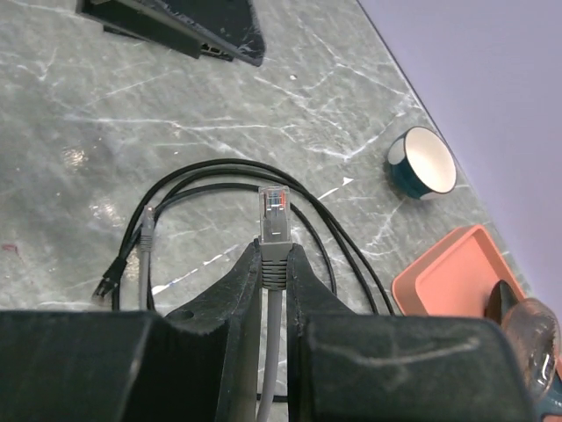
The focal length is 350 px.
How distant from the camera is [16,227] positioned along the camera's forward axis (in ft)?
0.964

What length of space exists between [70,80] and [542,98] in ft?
2.204

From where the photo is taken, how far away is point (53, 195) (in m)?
0.315

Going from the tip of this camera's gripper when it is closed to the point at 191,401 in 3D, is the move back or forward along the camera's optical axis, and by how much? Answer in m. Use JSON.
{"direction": "back", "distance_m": 0.107}

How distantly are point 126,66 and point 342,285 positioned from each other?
1.213ft

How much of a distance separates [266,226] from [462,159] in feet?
2.189

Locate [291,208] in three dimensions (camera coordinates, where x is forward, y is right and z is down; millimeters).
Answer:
(440, 6, 0)

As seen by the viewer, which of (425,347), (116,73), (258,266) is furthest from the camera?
(116,73)

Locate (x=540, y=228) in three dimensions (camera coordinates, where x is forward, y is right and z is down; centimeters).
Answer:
(62.8, 46.5, 3.5)

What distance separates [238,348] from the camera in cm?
5.5

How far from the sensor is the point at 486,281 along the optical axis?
571mm

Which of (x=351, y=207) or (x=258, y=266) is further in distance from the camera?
(x=351, y=207)

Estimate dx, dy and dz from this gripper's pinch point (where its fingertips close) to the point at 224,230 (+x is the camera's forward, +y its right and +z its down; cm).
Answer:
(23.8, -6.5, 0.6)

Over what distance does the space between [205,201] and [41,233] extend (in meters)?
0.155

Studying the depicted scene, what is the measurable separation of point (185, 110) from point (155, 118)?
0.127ft

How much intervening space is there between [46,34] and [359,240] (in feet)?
1.439

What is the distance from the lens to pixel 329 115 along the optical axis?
0.536 meters

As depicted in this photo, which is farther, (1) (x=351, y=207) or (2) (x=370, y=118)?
(2) (x=370, y=118)

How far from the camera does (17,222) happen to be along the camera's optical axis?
0.968 ft

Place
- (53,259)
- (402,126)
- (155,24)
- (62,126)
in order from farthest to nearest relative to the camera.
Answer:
(402,126)
(62,126)
(53,259)
(155,24)

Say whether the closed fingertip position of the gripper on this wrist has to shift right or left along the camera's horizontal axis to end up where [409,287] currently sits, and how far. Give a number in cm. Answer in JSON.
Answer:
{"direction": "right", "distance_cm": 16.9}

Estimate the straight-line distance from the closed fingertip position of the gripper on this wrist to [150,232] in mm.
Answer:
234

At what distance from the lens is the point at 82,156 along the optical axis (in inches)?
13.33

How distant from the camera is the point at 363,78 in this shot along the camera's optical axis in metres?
0.612

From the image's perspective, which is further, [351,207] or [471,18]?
[471,18]

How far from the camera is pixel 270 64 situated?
511 millimetres

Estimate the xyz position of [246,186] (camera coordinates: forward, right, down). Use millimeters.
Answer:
(413, -49, -27)
